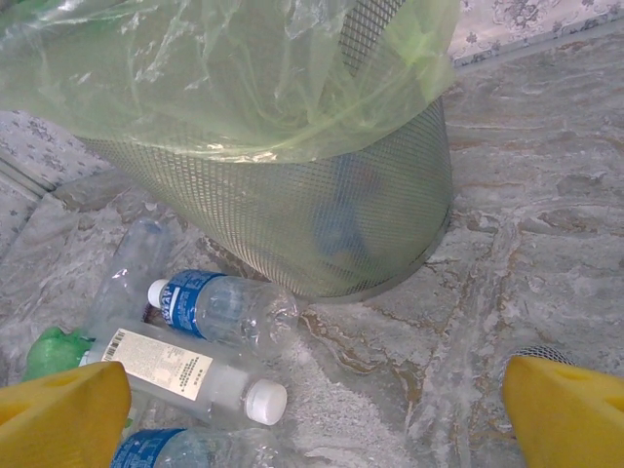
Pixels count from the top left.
Cutting away the image from the bottom up, is the white label near (163, 365) gone before the blue label near (180, 292)?
yes

Cutting away the image from the bottom up, is the blue label near (180, 292) gone before the white label near (163, 365)?
no

If you read the photo like a line of Hebrew text, does the white label near (163, 365) come before or after the middle?
after

